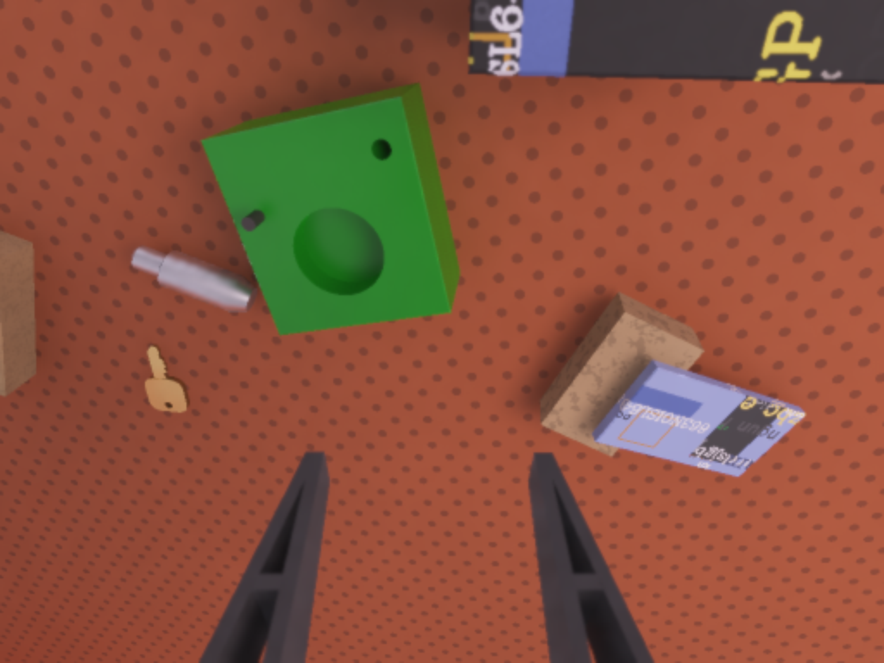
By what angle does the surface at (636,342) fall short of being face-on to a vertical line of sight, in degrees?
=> 0 deg.
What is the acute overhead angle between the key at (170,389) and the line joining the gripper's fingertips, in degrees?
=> 90 deg.
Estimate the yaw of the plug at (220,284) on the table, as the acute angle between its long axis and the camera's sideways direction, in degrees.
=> 20 deg.
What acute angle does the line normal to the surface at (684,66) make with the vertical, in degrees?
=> 2 deg.
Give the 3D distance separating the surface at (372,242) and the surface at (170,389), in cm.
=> 14 centimetres.
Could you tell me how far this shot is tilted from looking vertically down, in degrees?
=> 31 deg.
